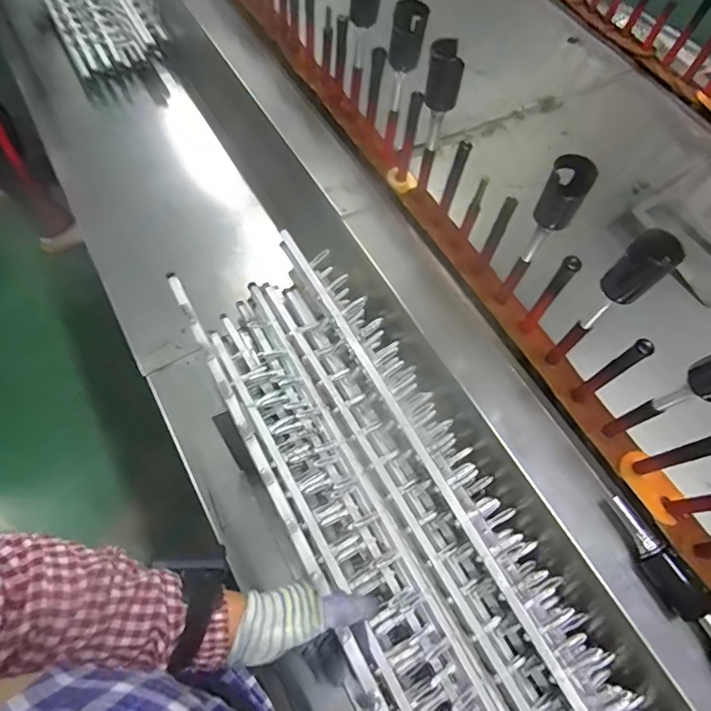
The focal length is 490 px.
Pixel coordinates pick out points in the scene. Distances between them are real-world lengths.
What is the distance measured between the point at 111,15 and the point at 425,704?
57.34 inches

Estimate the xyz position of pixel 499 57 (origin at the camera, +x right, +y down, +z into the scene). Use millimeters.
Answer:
(363, -747, 1223)

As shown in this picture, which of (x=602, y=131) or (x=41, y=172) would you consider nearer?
(x=602, y=131)

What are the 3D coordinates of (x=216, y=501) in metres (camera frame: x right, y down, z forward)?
(-0.207, 0.217, 0.723)

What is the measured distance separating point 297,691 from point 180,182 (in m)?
1.049

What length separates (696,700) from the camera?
1.747 feet

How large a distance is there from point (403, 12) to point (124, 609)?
0.714 meters

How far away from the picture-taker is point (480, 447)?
683 mm

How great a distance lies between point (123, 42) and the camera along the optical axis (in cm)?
110.5

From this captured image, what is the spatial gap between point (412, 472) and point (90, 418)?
4.347ft

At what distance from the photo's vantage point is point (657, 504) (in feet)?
1.814

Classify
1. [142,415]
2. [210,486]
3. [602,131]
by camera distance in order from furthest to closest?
1. [142,415]
2. [602,131]
3. [210,486]

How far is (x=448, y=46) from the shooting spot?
0.551 metres

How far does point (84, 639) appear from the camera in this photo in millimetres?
351

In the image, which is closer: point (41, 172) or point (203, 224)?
point (203, 224)

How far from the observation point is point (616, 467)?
0.575m

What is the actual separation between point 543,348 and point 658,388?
0.524 metres

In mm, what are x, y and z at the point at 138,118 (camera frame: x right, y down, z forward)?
(-493, -539, 1107)

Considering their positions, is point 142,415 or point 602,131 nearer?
point 602,131

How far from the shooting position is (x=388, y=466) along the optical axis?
654mm

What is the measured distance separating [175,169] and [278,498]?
0.933m

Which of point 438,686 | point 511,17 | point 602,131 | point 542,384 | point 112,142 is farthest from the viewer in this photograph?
point 511,17

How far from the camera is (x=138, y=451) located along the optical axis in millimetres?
1521
